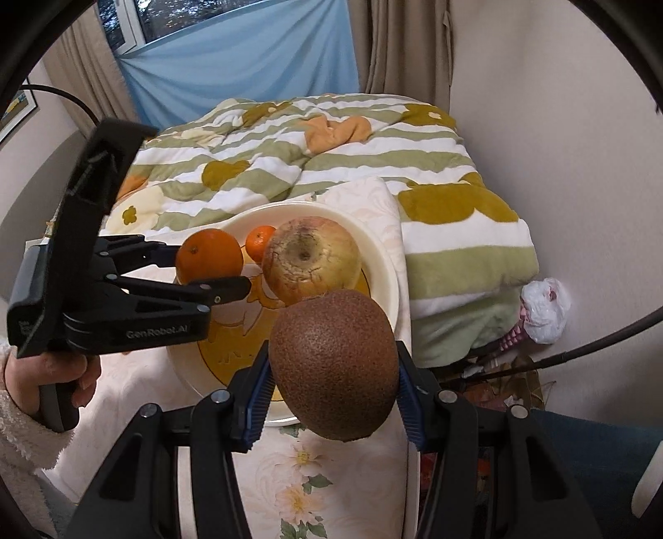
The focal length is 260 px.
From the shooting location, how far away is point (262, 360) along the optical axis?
0.333 feet

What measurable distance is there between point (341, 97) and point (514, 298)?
100.6 cm

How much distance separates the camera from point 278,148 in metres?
0.60

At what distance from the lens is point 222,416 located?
70mm

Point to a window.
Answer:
(124, 20)

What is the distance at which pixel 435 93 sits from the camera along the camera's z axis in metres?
0.91

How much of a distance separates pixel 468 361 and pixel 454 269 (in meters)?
0.46

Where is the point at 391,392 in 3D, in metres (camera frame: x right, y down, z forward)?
(0.023, 0.043, 0.093)

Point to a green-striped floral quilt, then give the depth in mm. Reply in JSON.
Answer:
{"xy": [314, 165], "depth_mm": 647}

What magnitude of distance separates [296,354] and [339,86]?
1.47 m

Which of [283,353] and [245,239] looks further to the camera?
[245,239]

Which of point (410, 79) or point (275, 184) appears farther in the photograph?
point (410, 79)

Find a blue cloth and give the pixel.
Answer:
(248,62)

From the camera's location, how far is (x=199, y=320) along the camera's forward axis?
11.9 centimetres

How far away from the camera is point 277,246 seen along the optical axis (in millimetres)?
175

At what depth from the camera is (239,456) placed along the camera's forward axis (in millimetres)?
160

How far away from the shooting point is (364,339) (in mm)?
93

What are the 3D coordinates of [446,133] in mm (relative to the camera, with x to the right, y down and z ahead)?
(353, -468, 633)

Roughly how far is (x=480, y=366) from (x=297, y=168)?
0.81 m

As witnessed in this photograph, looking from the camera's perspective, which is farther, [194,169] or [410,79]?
[410,79]
